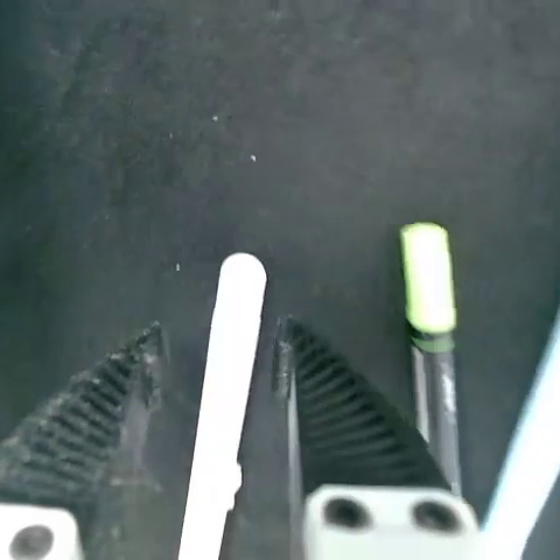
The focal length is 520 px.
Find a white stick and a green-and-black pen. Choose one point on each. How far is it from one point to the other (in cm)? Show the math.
White stick: pixel (235, 327), depth: about 14.7 cm
Green-and-black pen: pixel (426, 261), depth: about 13.8 cm
Difference in the image plane: about 5.3 cm
Depth difference = 14.7 - 13.8 = 0.9 cm
Distance = sqrt(difference in the image plane^2 + depth difference^2) = sqrt(5.3^2 + 0.9^2) = 5.4 cm
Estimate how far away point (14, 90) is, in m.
0.13
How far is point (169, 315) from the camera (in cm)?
14.7
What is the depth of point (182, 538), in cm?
16.9
